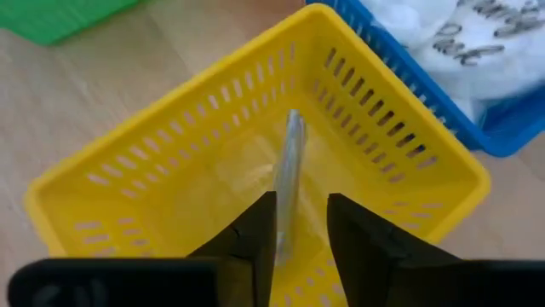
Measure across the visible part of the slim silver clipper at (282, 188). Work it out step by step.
Real size ≈ 1.4 cm
Opposite edges: (274, 187), (297, 190)
Size in the image = √((297 - 274)² + (190 - 187)²) = 23 px
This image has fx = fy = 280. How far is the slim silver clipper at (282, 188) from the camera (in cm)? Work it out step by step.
Distance from the camera = focal length × real size / size in the image = 280 × 1.4 / 23 = 17.0 cm
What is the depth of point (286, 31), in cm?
12.9
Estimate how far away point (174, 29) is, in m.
0.194
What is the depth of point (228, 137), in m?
0.163
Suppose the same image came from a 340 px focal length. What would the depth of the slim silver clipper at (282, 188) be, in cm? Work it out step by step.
Distance from the camera = focal length × real size / size in the image = 340 × 1.4 / 23 = 20.7 cm
